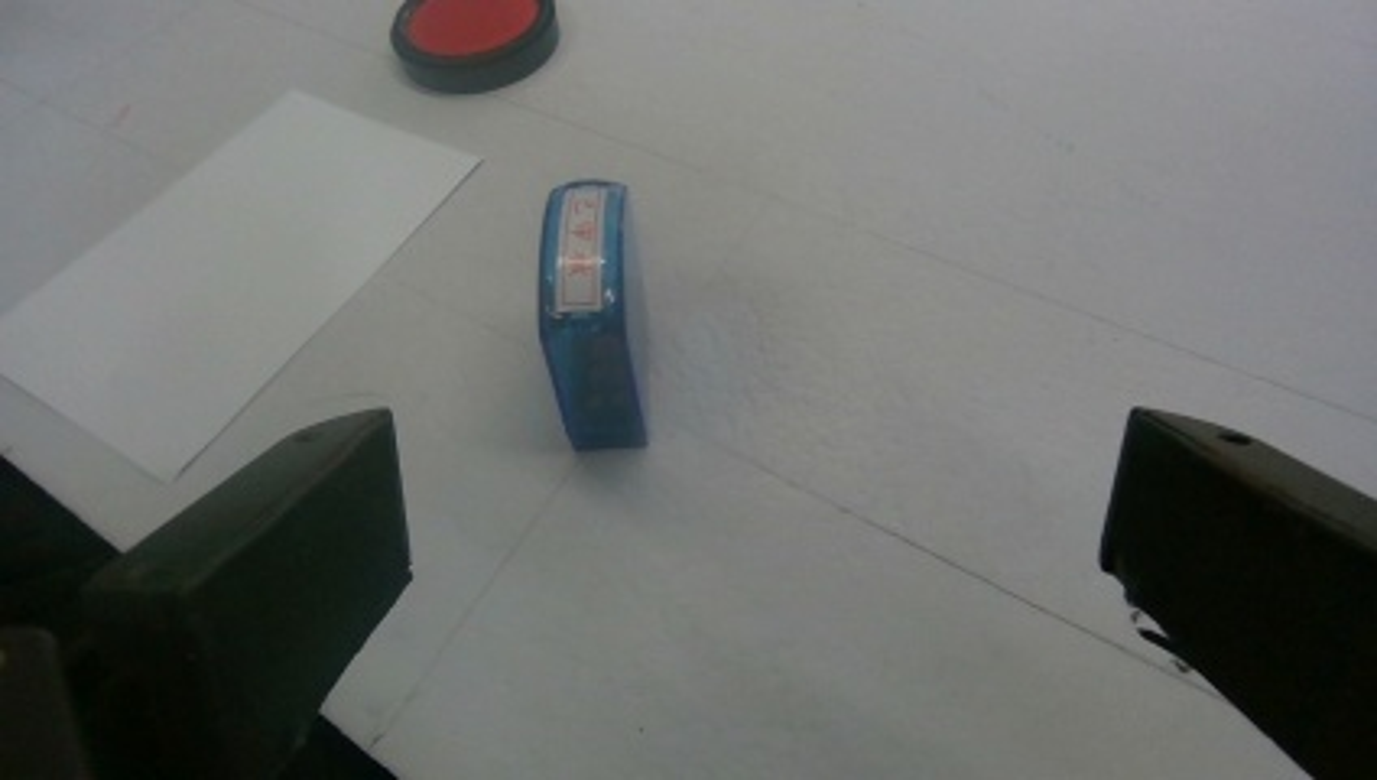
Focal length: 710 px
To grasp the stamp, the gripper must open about 0.018 meters.
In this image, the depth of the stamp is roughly 0.153 meters.
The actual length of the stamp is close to 0.068 meters.
